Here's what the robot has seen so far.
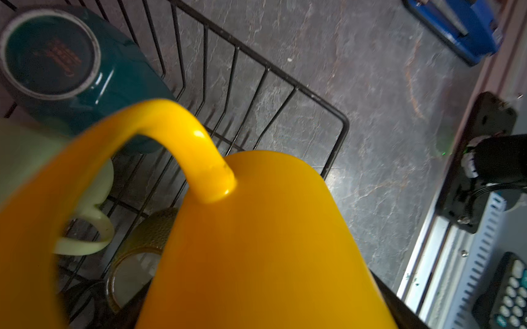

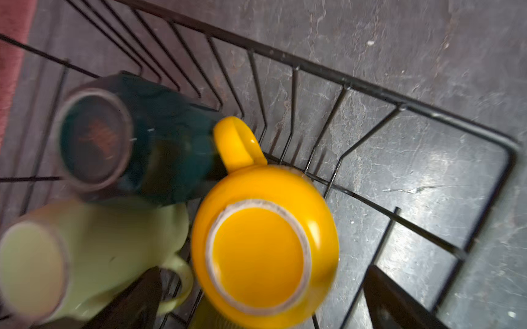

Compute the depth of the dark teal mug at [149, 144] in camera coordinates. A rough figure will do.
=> Around 10 centimeters.
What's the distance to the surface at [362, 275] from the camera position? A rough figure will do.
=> Around 21 centimeters.
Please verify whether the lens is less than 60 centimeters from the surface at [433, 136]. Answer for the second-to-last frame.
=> Yes.
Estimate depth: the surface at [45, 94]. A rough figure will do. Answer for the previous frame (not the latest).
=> Around 11 centimeters.
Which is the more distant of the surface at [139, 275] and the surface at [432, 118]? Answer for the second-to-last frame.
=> The surface at [432, 118].
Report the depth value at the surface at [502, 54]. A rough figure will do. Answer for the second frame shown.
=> Around 18 centimeters.
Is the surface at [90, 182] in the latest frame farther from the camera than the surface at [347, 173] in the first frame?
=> No.
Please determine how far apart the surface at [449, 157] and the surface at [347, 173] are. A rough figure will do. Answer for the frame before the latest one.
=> Around 17 centimeters.
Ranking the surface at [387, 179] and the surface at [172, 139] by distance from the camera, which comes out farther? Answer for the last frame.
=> The surface at [387, 179].
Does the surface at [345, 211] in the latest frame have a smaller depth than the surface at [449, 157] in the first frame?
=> Yes.
